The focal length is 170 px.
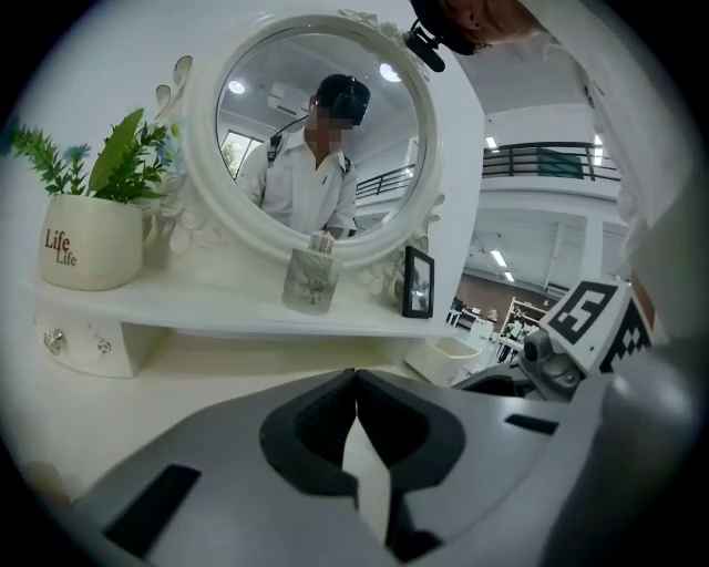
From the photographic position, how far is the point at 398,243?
33.8 centimetres

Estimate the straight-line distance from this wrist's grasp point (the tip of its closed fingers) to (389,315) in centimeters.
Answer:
22.0

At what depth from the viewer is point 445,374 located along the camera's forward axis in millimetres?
234

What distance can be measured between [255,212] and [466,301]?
6.248 meters

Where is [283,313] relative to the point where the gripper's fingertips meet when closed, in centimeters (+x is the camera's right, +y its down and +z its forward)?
(-8.6, -2.2, 6.8)

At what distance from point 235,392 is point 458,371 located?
319 mm

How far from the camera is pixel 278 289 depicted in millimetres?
248

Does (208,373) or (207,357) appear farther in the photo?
(207,357)

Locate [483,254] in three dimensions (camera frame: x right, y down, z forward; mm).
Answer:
(3325, -802, 3595)

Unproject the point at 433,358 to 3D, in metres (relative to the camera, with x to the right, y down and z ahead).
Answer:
(0.139, 0.125, 0.258)

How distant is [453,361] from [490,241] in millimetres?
4373

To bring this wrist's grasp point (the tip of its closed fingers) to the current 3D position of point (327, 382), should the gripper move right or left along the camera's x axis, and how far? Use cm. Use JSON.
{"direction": "left", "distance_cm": 2.3}

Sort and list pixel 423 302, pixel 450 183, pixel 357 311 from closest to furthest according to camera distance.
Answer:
pixel 357 311, pixel 423 302, pixel 450 183

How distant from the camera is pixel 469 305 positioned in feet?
16.121

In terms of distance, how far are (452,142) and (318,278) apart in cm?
65.5

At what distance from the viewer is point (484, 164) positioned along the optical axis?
207.3 cm

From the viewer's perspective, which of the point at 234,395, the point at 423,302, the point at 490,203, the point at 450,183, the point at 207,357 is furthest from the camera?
the point at 490,203

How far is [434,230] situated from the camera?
45.5 cm

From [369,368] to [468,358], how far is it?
17.4cm

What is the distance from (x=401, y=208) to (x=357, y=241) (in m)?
0.147

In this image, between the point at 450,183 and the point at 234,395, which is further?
the point at 450,183

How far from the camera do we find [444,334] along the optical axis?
0.979ft

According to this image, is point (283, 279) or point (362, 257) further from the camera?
point (362, 257)

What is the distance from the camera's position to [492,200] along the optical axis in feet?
6.248

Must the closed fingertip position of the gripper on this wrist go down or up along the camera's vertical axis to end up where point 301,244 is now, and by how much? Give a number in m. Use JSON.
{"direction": "up", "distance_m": 0.115}

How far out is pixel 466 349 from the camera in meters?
0.323

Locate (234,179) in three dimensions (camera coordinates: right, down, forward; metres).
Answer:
(-0.171, -0.153, 0.188)
